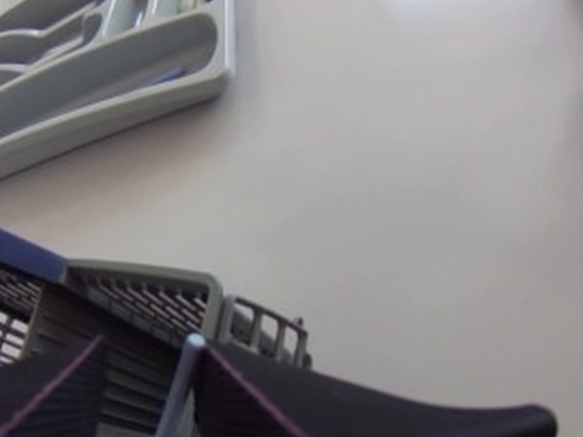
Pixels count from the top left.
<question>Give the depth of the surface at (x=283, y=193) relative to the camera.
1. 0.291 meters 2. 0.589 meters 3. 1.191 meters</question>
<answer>1</answer>
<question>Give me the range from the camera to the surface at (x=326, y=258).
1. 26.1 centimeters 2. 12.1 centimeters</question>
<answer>1</answer>
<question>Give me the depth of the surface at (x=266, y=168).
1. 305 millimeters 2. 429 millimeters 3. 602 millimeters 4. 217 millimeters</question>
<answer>1</answer>
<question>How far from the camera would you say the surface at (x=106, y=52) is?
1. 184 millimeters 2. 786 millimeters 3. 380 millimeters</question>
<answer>3</answer>
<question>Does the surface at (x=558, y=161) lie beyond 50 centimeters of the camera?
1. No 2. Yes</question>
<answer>1</answer>
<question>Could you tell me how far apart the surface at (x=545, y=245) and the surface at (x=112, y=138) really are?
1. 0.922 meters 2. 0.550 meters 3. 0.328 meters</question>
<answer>3</answer>
